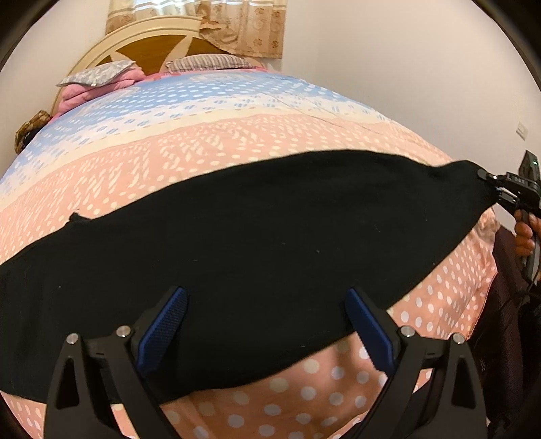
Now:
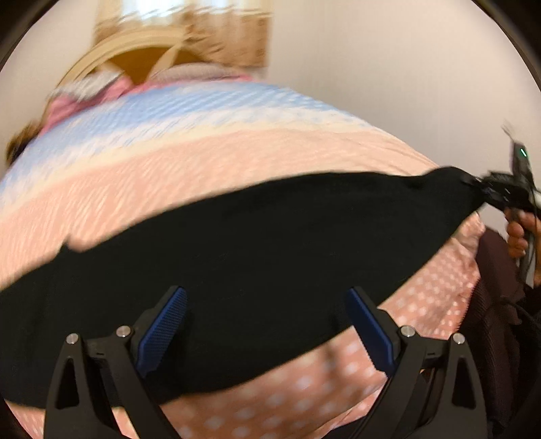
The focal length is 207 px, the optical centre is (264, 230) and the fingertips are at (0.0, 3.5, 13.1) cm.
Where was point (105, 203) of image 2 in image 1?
[117, 180]
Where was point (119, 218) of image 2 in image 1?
[132, 195]
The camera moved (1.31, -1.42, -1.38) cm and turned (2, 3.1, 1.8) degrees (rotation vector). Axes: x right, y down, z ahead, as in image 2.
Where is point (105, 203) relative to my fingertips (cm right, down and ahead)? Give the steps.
Same point in image 1: (117, 180)
Lens distortion: too large to triangulate
Depth by eye ≈ 21.4 cm
Right of the camera ≈ -21.1 cm
Down from the camera ≈ -3.6 cm
Offset = (right, down, depth) − fingertips = (-21.1, -3.6, 21.4) − (0.0, 3.5, 13.1) = (-21.1, -7.1, 8.3) cm
Would closing now pinch that exact spot? no
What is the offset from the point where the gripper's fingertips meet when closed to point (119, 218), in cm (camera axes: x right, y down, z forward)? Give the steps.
Same point in image 1: (132, 195)
Lens distortion: too large to triangulate
Depth by eye ≈ 19.8 cm
Right of the camera ≈ -16.9 cm
Down from the camera ≈ -1.3 cm
Offset = (right, down, depth) − fingertips = (-16.9, -1.3, 19.8) − (0.0, 3.5, 13.1) = (-16.9, -4.8, 6.7) cm
Would closing now pinch that exact spot? no
